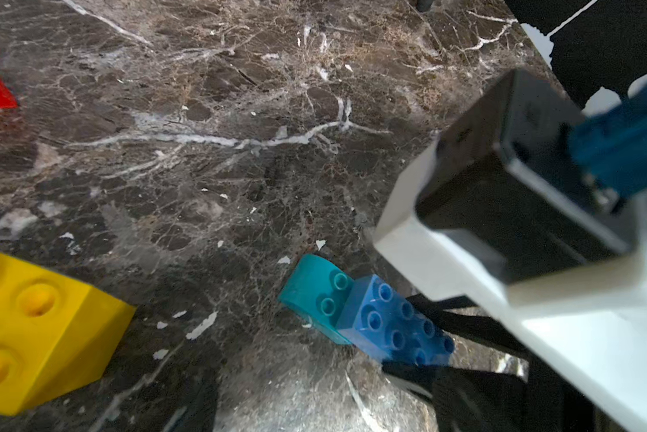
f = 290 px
<question>Which side of the image centre has room free of the yellow brick at 17,333, right or left? Format: JSON</question>
<answer>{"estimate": "right"}</answer>
<question>Tap the yellow brick at 17,333 on its left side, camera view. Does the yellow brick at 17,333 end up farther or closer, relative to the blue brick at 381,324? Format: JSON</question>
<answer>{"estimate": "closer"}</answer>
